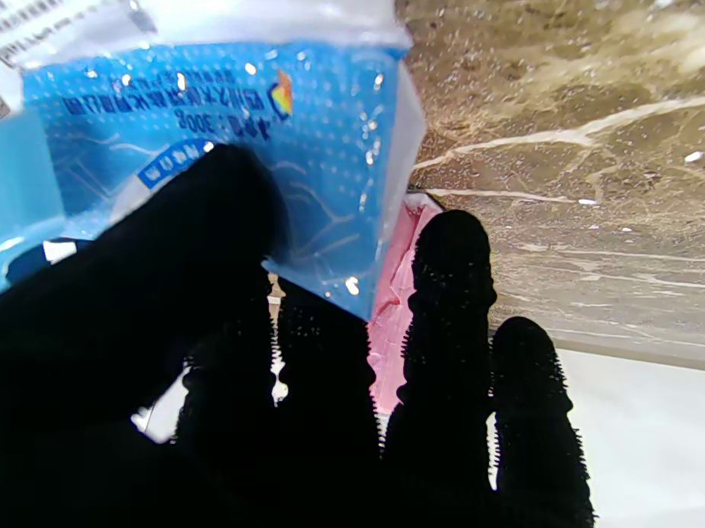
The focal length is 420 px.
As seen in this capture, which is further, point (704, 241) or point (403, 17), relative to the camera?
point (704, 241)

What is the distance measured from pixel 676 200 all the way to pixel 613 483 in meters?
0.50

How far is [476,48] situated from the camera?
113 millimetres

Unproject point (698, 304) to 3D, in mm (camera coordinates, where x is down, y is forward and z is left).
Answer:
(26, 279, -213)

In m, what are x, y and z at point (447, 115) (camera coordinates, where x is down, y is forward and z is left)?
(-0.049, 0.143, -0.030)

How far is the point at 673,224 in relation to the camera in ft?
0.61

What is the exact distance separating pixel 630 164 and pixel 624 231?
0.06 metres

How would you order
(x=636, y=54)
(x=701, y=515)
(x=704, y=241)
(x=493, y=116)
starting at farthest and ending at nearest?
(x=701, y=515) > (x=704, y=241) > (x=493, y=116) > (x=636, y=54)

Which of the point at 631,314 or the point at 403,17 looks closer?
the point at 403,17

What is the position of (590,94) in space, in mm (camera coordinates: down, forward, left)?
(-46, 122, -64)

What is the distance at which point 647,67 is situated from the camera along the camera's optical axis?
110 mm

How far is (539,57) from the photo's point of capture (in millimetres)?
112

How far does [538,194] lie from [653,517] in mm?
515

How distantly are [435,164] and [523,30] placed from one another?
71 millimetres

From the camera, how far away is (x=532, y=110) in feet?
0.43

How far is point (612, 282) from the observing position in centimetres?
27.5

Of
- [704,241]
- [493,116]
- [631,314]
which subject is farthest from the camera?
[631,314]

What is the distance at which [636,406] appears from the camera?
53.7 centimetres

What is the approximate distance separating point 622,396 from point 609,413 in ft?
0.09

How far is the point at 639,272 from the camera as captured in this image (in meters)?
0.25

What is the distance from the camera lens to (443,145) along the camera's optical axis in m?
0.16

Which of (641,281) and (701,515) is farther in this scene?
(701,515)

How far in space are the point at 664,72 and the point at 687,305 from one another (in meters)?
0.24
